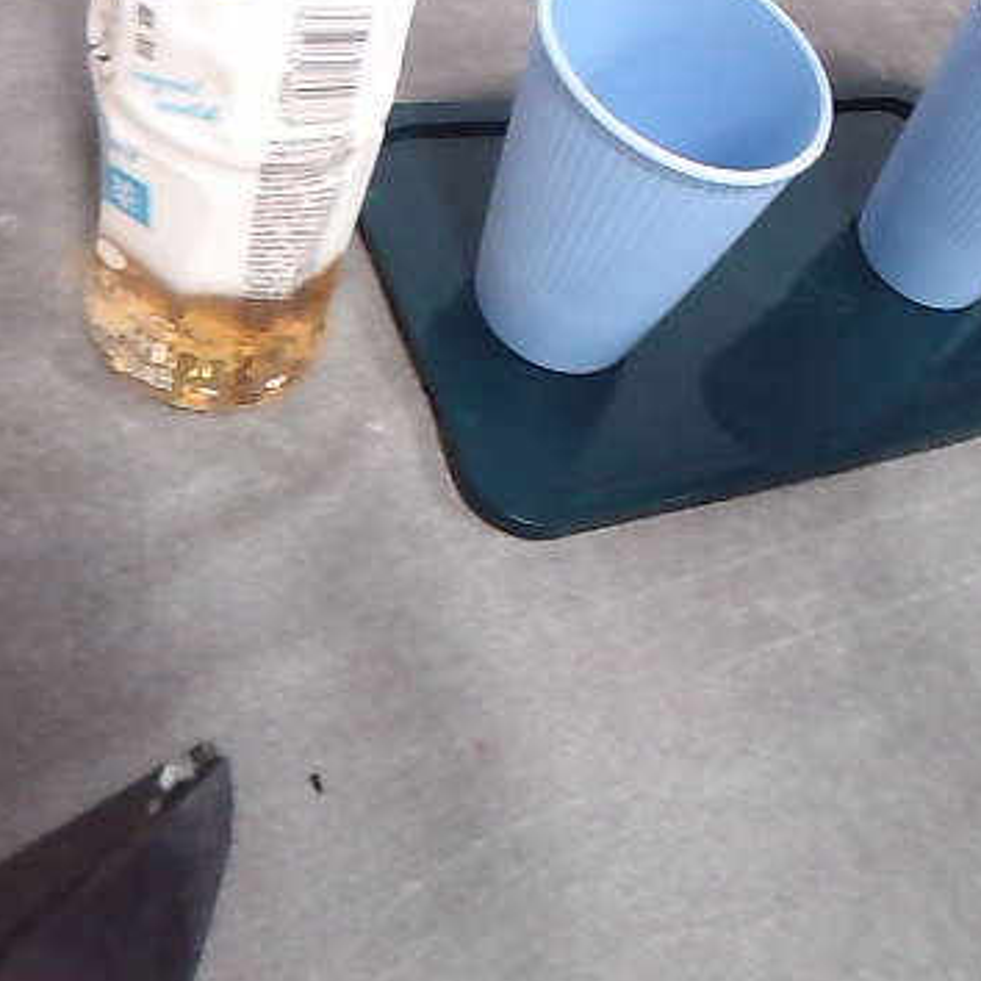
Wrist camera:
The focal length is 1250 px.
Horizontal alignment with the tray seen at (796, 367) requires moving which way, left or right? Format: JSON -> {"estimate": "right"}
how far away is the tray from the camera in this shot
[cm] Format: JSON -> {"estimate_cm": 43.4}
